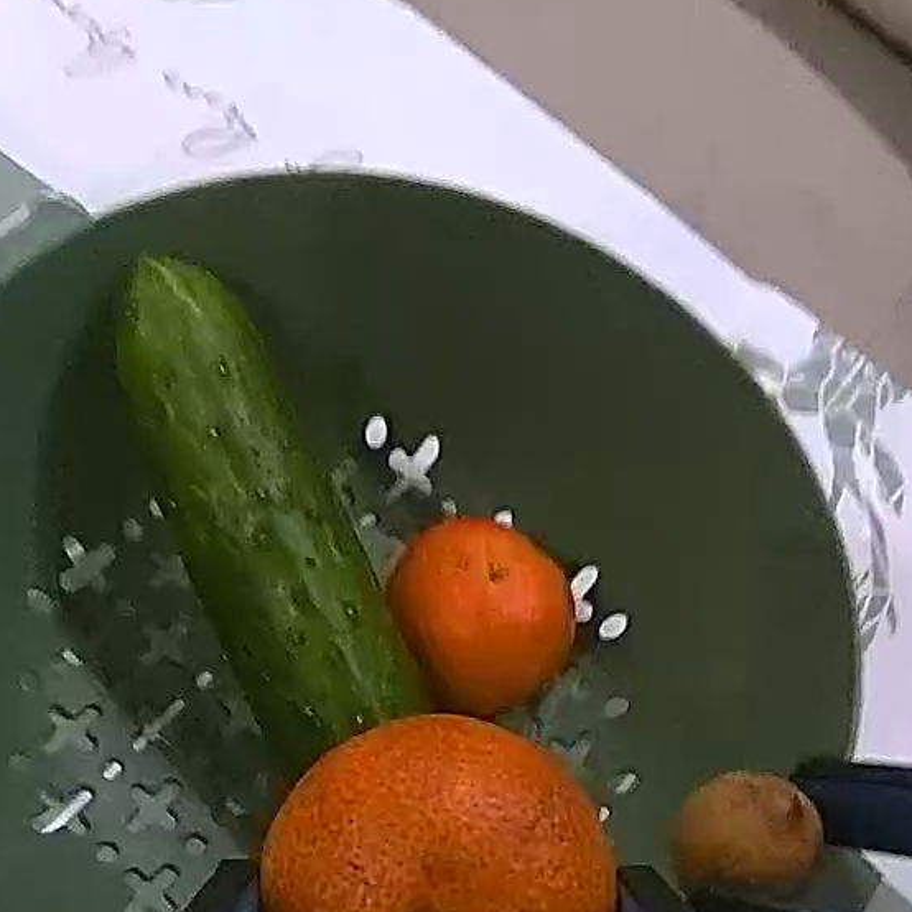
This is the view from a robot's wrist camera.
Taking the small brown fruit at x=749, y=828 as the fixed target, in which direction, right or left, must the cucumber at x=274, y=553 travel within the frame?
right

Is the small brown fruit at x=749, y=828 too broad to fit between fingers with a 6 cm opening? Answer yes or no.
no

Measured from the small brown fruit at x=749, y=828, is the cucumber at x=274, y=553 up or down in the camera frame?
up

